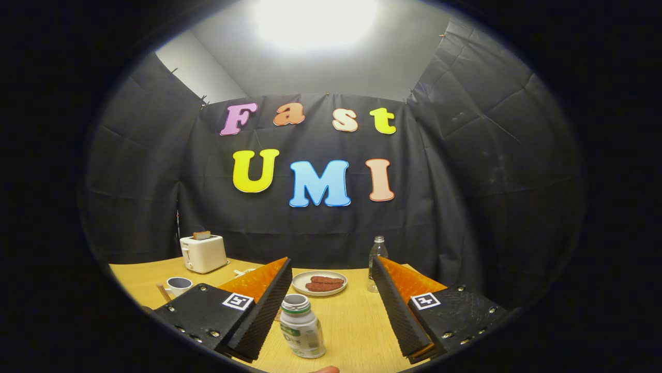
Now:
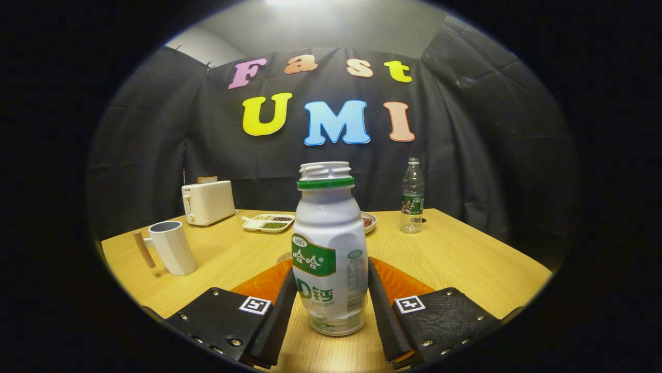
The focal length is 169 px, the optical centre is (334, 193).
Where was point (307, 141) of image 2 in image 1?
[292, 202]
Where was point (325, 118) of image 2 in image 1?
[309, 180]
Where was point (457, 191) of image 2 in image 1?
[433, 244]
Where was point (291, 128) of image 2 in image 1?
[278, 187]
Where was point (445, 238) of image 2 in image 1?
hidden
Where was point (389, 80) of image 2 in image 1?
[373, 133]
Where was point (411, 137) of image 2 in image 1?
[391, 195]
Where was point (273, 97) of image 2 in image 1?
[261, 153]
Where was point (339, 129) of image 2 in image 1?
[322, 192]
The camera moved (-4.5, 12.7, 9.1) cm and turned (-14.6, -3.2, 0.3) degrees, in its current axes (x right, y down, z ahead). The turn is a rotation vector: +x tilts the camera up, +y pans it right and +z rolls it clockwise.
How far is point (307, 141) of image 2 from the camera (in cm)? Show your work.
Same point in image 1: (292, 202)
Lens distortion: too large to triangulate
Depth ≈ 85.6 cm
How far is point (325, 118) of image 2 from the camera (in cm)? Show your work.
Same point in image 1: (309, 180)
Lens distortion: too large to triangulate
Depth ≈ 83.6 cm
